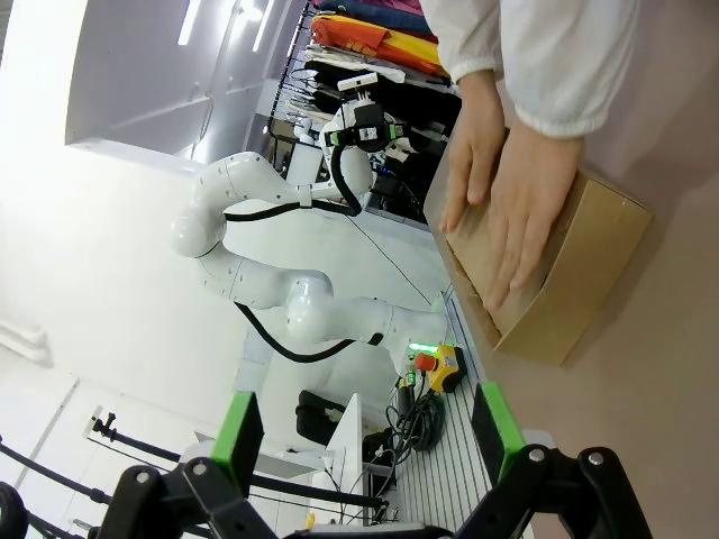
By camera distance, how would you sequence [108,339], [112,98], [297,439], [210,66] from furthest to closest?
1. [210,66]
2. [297,439]
3. [108,339]
4. [112,98]

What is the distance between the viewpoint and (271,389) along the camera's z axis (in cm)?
240.9

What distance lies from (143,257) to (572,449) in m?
2.202

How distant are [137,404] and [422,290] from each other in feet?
6.995

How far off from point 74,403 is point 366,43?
111.99 inches

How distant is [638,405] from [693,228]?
0.148 metres

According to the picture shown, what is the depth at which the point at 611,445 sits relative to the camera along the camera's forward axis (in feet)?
0.893

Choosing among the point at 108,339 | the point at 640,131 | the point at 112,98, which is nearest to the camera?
the point at 640,131

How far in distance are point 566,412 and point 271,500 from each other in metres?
2.435

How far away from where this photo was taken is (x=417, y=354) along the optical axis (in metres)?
0.954

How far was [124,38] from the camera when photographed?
1845mm

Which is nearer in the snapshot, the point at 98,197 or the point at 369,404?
the point at 98,197

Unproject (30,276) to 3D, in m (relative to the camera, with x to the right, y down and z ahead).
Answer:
(-2.145, -0.012, 2.023)

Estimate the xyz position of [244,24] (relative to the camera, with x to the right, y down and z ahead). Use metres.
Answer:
(-1.292, -2.828, 3.771)

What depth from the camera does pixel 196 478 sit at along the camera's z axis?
103 millimetres

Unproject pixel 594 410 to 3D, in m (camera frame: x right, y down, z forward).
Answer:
(0.208, 0.117, 0.306)

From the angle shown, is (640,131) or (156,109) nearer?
(640,131)

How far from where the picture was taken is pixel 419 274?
6.624ft

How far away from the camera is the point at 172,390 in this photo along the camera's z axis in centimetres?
245.3

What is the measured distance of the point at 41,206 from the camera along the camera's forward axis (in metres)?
1.827

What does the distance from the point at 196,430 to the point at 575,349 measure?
2691 mm

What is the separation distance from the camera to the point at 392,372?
2.367 meters

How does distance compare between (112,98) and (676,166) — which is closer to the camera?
(676,166)
